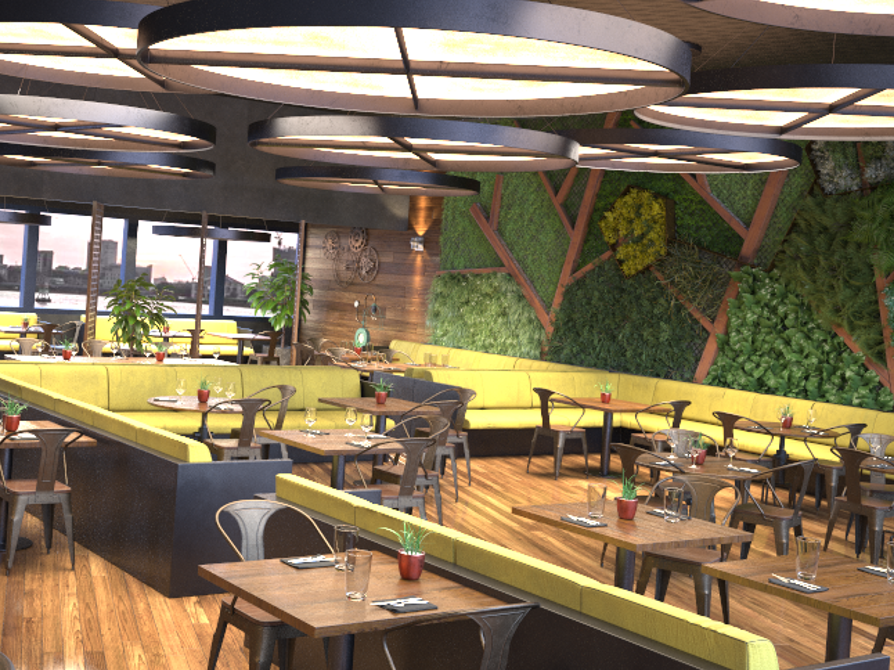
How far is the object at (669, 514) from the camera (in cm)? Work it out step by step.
Edge pixels: (647, 514), (688, 513)
Real span ≈ 22.8 cm
Span in the image = √((688 - 647)² + (514 - 513)²) = 41 px
Focal length ≈ 1230 px
Depth = focal length × real span / span in the image = 1230 × 22.8 / 41 = 684.0 cm
